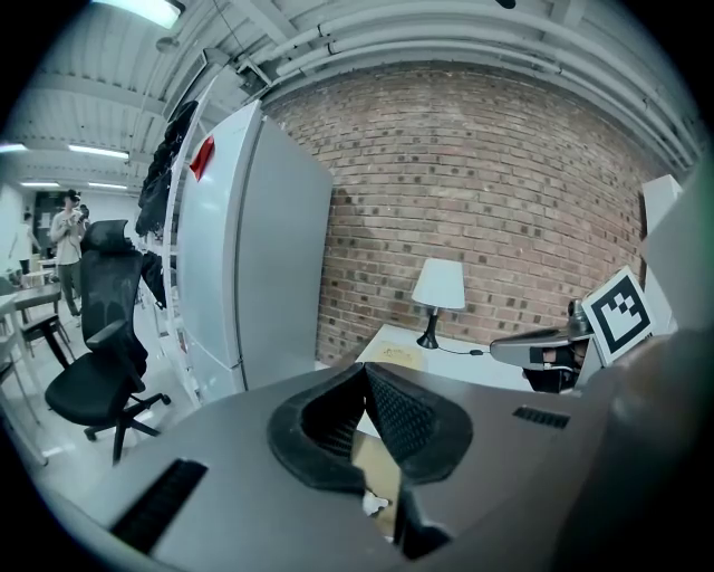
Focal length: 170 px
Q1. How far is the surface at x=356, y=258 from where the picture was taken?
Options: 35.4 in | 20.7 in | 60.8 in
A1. 35.4 in

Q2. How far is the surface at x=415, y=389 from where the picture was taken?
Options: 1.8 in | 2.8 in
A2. 2.8 in

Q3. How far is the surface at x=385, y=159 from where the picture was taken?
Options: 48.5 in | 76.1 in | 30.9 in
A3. 30.9 in

